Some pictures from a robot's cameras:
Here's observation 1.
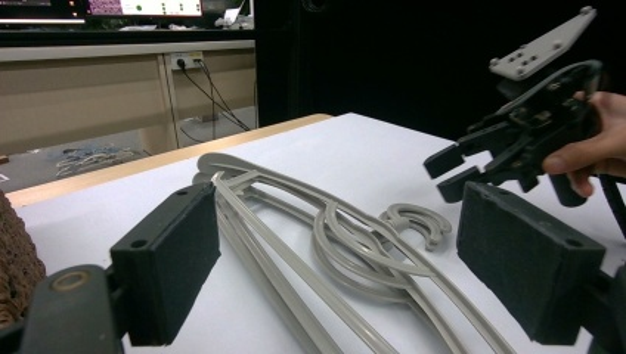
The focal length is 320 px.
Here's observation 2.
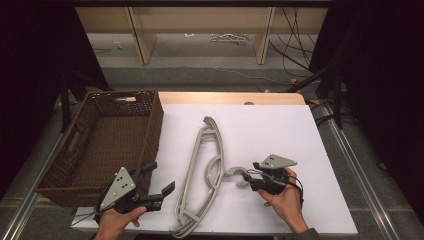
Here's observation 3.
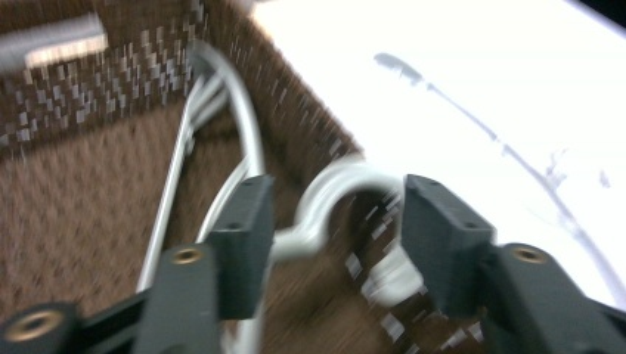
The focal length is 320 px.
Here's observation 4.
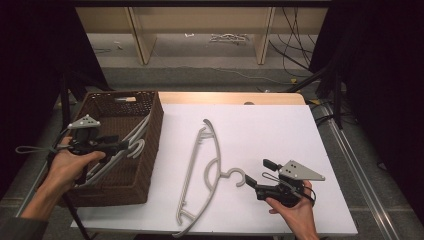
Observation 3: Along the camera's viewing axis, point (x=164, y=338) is 1.9 inches out.
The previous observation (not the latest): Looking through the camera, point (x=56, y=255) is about 8.8 inches away.
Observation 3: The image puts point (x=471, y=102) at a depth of 15.0 inches.
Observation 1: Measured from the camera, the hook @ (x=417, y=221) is 13.6 inches away.
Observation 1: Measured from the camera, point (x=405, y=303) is 9.9 inches away.
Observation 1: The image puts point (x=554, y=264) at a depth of 2.7 inches.
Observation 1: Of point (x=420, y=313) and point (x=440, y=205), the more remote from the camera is point (x=440, y=205).
